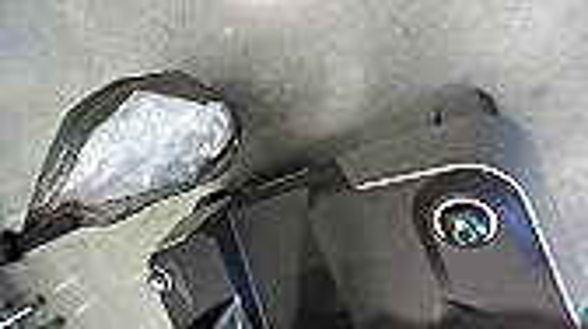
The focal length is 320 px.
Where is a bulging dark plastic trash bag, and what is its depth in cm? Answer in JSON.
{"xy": [145, 145], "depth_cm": 46.0}
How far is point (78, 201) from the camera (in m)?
0.45
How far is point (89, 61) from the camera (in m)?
0.90
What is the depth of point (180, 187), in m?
0.52
